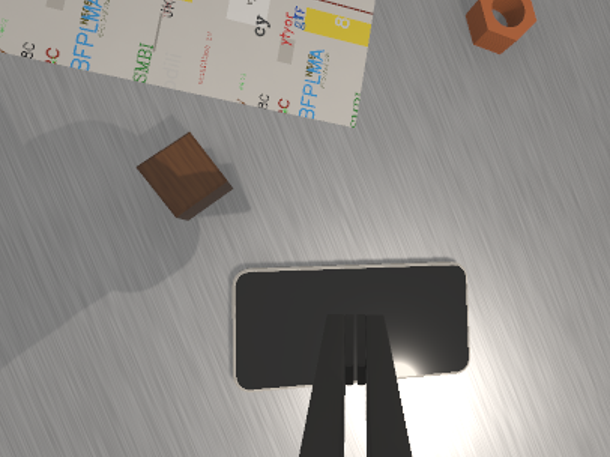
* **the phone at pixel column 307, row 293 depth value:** 25 cm.
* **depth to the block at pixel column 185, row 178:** 22 cm.
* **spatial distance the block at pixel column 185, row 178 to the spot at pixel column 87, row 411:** 15 cm.
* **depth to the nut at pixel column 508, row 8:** 26 cm.
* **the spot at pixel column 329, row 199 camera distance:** 26 cm.
